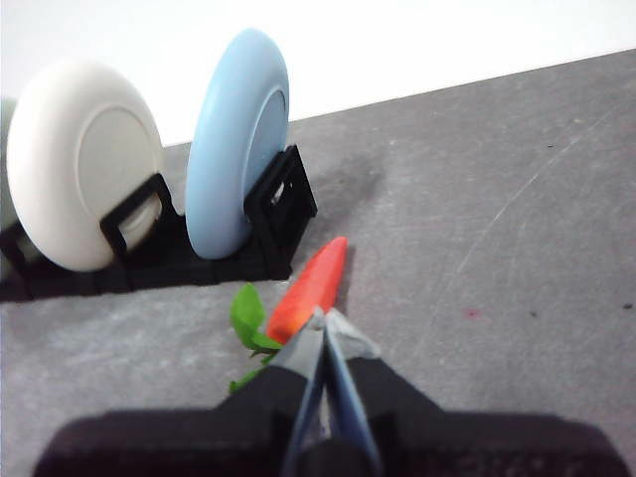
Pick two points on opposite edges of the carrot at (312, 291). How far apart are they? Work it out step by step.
Actual span: about 3.3 cm
Edges: (296, 279), (332, 306)
Span in the image = sqrt((332 - 296)^2 + (306 - 279)^2) = 45 px
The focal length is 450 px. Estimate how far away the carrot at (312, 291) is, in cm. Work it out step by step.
Depth = focal length * actual span / span in the image = 450 * 3.3 / 45 = 33.0 cm
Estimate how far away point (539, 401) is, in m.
0.236
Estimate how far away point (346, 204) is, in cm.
48.1
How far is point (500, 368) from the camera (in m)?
0.259
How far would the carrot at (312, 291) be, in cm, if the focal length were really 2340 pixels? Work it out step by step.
Depth = focal length * actual span / span in the image = 2340 * 3.3 / 45 = 171.6 cm
